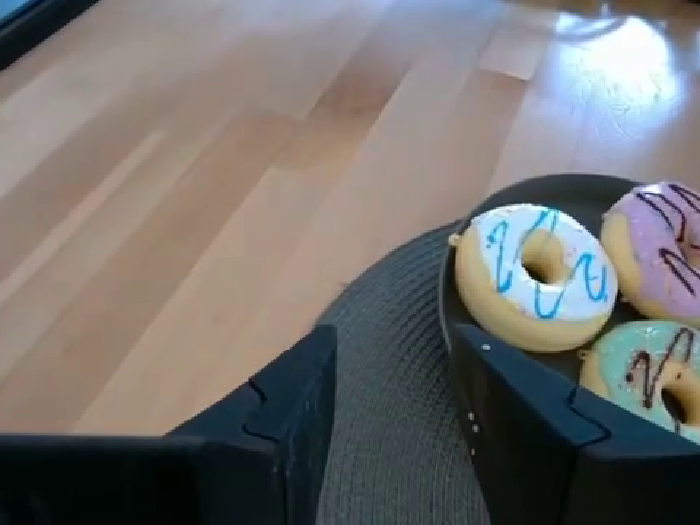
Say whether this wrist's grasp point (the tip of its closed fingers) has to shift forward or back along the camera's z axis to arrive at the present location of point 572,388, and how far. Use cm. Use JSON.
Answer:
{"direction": "back", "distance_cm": 3.6}

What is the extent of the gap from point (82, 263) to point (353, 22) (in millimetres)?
306

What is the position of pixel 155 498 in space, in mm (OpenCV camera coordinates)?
(-15, 18, 34)

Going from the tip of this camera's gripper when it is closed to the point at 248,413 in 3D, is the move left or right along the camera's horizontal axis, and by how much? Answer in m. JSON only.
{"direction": "left", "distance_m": 0.022}

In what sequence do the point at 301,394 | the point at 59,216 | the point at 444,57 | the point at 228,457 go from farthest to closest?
the point at 444,57, the point at 59,216, the point at 301,394, the point at 228,457

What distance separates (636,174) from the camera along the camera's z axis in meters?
0.33

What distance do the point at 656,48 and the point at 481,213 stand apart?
11.57 inches

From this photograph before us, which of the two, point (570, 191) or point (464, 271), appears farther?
point (570, 191)

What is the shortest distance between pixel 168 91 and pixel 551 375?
1.179ft

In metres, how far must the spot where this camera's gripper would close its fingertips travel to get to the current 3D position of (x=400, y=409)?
0.14

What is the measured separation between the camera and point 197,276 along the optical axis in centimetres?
27.0

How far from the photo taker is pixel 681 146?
0.35 metres

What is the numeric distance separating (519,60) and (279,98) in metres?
0.21

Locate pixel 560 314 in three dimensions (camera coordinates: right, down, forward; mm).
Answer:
(100, 25, 226)

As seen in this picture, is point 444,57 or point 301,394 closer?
point 301,394

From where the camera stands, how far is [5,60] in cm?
36.0

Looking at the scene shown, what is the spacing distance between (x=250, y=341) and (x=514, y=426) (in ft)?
0.64

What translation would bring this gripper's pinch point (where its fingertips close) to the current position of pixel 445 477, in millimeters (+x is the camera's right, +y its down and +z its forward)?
(36, 79, 107)

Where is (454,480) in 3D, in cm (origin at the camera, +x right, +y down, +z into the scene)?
(4.8, 10.0, 21.6)

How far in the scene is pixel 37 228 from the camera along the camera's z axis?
28.3 cm

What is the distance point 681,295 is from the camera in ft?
0.77

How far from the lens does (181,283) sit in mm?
267

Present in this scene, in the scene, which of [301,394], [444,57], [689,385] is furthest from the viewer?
[444,57]

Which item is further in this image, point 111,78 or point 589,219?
point 111,78

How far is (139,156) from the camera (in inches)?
12.52

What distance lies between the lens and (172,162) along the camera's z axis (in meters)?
0.32

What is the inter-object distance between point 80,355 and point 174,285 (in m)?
0.06
